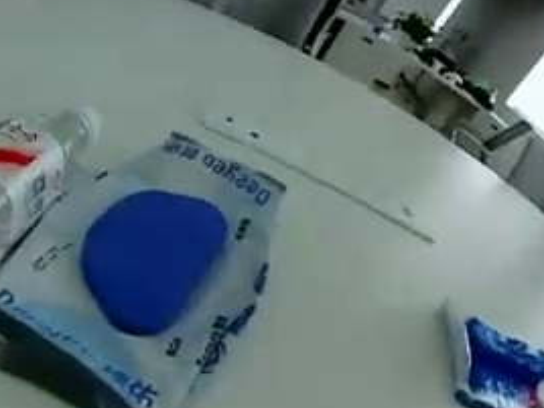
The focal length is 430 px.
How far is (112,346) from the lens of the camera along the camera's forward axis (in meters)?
0.186

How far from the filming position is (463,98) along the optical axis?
321.6 centimetres

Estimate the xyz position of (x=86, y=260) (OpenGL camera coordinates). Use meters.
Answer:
(-0.099, -0.026, -0.212)

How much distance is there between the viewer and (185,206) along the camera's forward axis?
27.4cm

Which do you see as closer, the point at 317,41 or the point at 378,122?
the point at 378,122

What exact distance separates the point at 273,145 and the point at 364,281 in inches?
7.42

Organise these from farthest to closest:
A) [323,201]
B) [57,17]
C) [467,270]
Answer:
[57,17], [467,270], [323,201]

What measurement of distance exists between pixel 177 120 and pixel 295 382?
0.278 metres

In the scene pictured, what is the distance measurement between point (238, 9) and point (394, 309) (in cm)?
91.3

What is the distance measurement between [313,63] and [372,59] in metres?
2.298

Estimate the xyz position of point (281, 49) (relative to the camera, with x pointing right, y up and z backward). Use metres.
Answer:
(0.013, 0.330, -0.871)

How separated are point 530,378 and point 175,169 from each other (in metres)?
0.350

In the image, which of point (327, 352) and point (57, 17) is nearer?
point (327, 352)

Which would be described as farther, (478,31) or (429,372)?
(478,31)

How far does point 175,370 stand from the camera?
187 millimetres

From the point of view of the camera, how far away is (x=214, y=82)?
53.5 centimetres

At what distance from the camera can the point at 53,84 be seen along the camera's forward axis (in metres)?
0.366

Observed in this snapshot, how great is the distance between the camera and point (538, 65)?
370.1cm

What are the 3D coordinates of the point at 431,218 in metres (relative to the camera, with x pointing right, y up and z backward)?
(0.200, -0.013, -0.518)

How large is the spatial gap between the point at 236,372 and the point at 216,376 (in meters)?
0.012

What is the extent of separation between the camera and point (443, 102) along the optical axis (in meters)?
3.466

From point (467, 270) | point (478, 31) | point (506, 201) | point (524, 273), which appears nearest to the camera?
point (467, 270)

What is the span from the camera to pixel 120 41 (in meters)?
0.522
